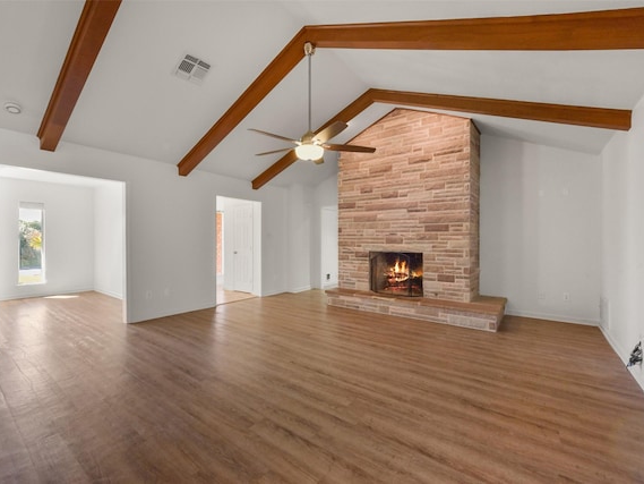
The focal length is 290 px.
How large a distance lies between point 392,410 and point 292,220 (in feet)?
17.9

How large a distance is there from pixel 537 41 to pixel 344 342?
335 cm

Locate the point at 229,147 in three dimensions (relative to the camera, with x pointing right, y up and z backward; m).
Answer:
(-1.60, 1.62, -4.98)

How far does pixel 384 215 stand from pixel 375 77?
2.23 metres

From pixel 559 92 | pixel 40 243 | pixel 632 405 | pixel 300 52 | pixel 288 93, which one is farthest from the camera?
pixel 40 243

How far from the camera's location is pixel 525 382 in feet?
8.74

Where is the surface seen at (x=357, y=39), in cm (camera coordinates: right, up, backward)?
(35, 201, -289)

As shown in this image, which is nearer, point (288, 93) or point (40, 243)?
point (288, 93)

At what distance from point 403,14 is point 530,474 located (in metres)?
3.32

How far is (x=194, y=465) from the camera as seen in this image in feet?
5.50

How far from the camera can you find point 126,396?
2411mm

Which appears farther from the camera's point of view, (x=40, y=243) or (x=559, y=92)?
(x=40, y=243)

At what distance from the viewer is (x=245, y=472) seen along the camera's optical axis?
1630 mm

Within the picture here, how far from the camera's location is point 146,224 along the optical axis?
4696 mm

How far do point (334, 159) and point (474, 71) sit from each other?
403 centimetres

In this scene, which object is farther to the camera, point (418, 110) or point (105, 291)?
point (105, 291)

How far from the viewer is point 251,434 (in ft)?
6.35

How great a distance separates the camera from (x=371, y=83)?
4332 millimetres

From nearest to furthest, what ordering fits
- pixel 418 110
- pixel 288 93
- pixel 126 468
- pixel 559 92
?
pixel 126 468, pixel 559 92, pixel 288 93, pixel 418 110

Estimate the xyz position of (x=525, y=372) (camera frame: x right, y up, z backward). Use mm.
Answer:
(1989, -1271, -2862)

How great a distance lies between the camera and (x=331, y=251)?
8.03 metres

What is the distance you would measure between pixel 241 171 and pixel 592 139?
18.0 feet

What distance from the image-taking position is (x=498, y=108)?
3546mm
